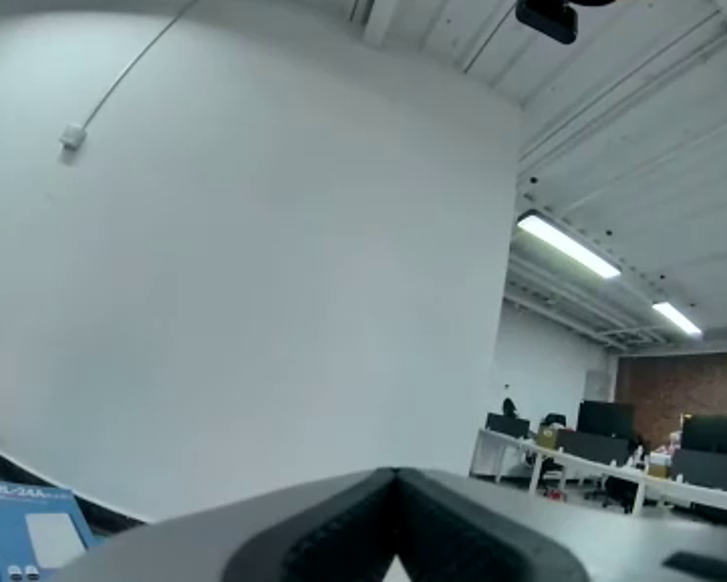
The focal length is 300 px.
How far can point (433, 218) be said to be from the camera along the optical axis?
1244 millimetres

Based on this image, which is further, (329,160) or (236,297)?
(329,160)

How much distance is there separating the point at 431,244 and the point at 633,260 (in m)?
2.889

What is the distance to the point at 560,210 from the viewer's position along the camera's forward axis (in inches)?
92.62

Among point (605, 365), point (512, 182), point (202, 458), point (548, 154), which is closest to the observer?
point (202, 458)

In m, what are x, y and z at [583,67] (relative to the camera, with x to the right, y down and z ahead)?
(1.137, -1.262, 1.220)

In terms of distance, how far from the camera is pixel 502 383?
3887 mm

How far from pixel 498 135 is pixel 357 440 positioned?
1638 mm

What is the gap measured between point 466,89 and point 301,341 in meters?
1.582

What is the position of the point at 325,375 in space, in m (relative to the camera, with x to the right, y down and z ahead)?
(-0.133, 0.285, 1.009)

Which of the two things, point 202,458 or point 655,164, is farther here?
point 655,164

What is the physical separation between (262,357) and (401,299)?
535 millimetres

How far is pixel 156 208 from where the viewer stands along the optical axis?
98.0 cm

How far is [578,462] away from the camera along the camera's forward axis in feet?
6.806

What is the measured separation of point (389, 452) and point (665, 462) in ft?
7.670

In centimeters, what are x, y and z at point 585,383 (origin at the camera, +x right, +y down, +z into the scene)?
(373.0, 152.5, 418.7)

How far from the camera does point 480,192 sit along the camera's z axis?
52.99 inches

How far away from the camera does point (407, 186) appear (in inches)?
48.93

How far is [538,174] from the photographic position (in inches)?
81.93

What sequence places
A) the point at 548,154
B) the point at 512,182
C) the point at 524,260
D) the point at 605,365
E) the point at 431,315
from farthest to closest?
1. the point at 605,365
2. the point at 524,260
3. the point at 548,154
4. the point at 512,182
5. the point at 431,315

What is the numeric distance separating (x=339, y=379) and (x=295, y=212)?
616 mm

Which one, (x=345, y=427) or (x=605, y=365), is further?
(x=605, y=365)

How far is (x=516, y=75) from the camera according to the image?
1.451 m
